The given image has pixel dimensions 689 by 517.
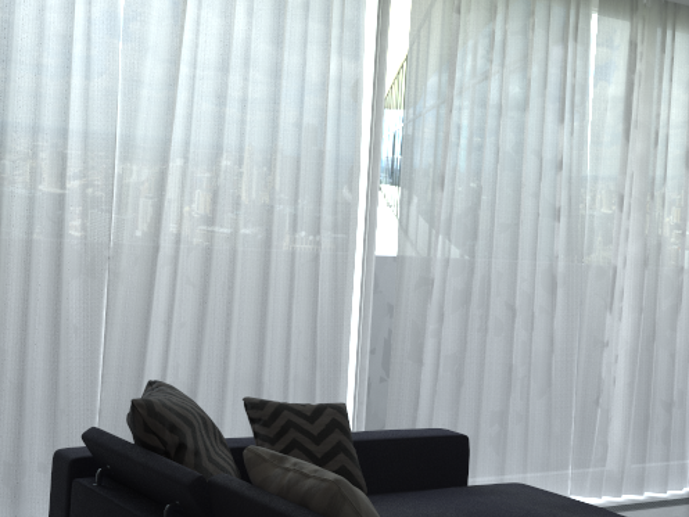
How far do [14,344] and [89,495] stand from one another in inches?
36.3

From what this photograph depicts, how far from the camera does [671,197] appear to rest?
20.7ft

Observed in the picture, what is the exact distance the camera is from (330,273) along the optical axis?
17.3 feet

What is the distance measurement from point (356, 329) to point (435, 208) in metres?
0.64

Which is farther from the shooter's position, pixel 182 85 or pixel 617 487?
pixel 617 487

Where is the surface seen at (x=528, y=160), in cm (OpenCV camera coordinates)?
(88, -47, 579)

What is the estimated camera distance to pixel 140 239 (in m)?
4.82

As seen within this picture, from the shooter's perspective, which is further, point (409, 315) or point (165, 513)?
point (409, 315)

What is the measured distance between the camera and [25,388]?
4.60 meters

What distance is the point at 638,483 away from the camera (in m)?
6.23

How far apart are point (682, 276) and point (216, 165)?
2.69 metres

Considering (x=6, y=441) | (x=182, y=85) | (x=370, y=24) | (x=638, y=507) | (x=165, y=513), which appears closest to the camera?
(x=165, y=513)

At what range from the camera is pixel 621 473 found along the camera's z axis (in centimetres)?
615

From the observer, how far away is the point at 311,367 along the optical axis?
5.21 m

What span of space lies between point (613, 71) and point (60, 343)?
3.06 meters

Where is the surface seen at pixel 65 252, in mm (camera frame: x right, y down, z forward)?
(-1042, -23, 4682)

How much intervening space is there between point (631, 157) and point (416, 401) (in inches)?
68.5

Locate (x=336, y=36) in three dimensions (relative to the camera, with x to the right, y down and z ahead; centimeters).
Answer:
(-3, -95, 522)

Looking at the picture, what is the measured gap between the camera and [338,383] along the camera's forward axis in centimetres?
532

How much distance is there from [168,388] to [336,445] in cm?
68

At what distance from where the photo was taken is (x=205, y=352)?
499cm

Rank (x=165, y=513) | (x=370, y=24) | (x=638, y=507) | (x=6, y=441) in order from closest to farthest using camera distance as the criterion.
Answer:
(x=165, y=513) → (x=6, y=441) → (x=370, y=24) → (x=638, y=507)

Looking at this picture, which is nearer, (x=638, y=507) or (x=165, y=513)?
(x=165, y=513)
